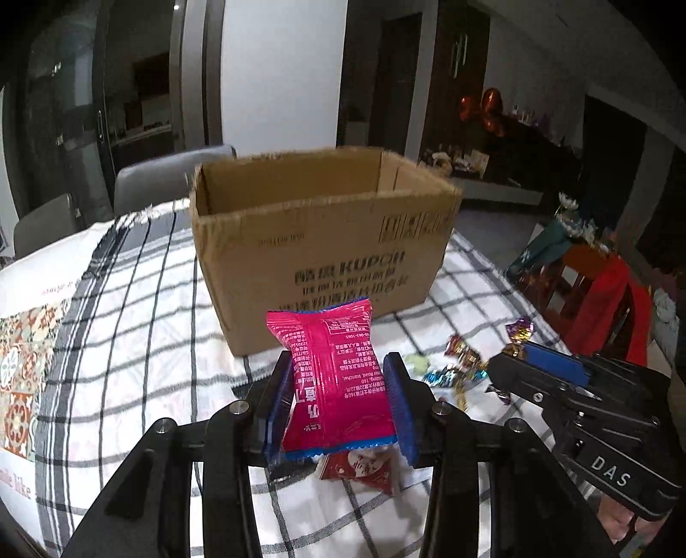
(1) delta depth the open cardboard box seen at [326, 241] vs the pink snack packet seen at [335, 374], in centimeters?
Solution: 8.3 centimeters.
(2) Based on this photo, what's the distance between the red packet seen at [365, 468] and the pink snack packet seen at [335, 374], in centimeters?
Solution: 11.1 centimeters.
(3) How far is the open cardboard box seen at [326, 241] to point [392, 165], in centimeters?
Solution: 18.5 centimeters.
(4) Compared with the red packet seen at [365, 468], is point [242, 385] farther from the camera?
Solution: Yes.
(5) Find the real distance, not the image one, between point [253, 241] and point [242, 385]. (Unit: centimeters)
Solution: 12.8 centimeters.
